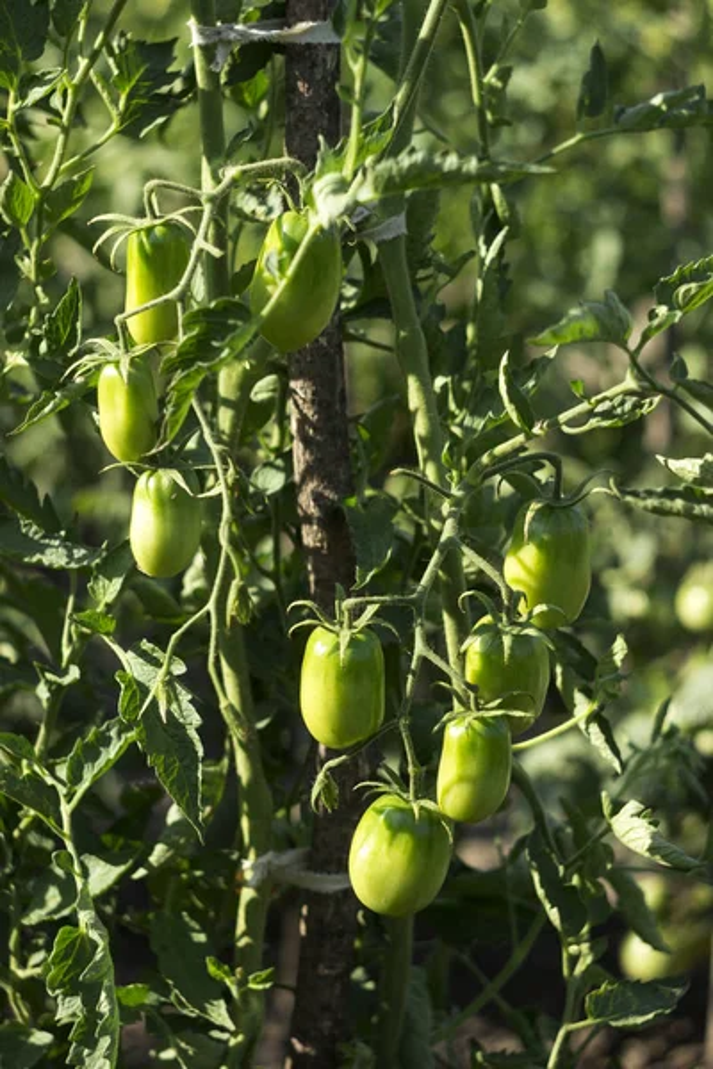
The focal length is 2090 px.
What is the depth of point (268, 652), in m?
1.206
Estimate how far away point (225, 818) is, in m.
1.265
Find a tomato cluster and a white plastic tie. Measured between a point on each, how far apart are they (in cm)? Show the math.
Tomato cluster: at (471, 736), depth ~ 95.4 cm
White plastic tie: at (259, 36), depth ~ 104.3 cm
Gap in the image plane ~ 35.5 cm
Depth gap = 104.3 - 95.4 = 8.9 cm
Total distance = sqrt(gap in the image plane**2 + depth gap**2) = sqrt(35.5**2 + 8.9**2) = 36.6 cm
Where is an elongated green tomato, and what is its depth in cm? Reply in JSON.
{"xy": [302, 287], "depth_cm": 90.5}
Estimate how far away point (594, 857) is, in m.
1.197
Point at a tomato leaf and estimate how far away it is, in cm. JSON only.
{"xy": [166, 729], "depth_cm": 100.5}
